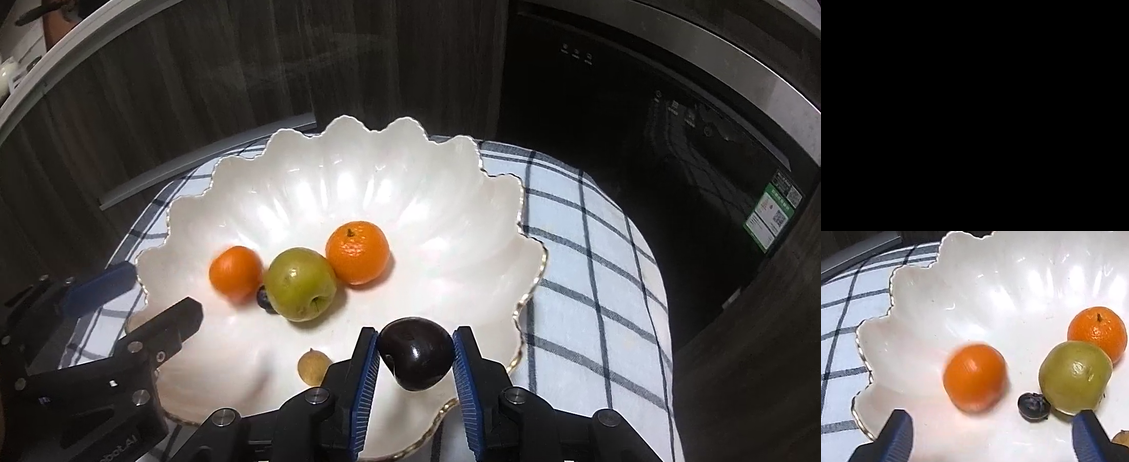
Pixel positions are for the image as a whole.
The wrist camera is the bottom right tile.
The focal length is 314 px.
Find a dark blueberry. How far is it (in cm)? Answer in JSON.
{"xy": [1033, 407], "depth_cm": 19.9}
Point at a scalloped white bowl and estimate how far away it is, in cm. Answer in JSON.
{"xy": [1047, 274], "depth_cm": 28.9}
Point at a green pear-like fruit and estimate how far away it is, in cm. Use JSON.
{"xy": [1075, 377], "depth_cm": 18.0}
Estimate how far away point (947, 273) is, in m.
0.263
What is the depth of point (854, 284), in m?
0.347
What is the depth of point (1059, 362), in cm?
18.6
